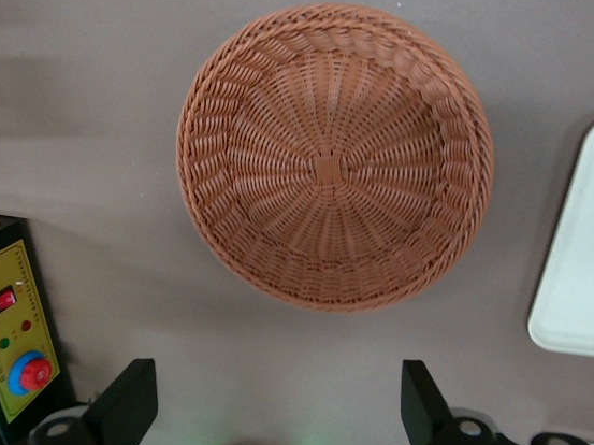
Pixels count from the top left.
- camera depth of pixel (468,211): 36.6 centimeters
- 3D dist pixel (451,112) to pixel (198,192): 25.2 centimeters
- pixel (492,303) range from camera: 46.0 centimeters
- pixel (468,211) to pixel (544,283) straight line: 14.7 centimeters
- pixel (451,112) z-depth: 34.8 centimeters
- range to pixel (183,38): 41.7 centimeters
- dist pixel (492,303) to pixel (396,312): 10.8 centimeters
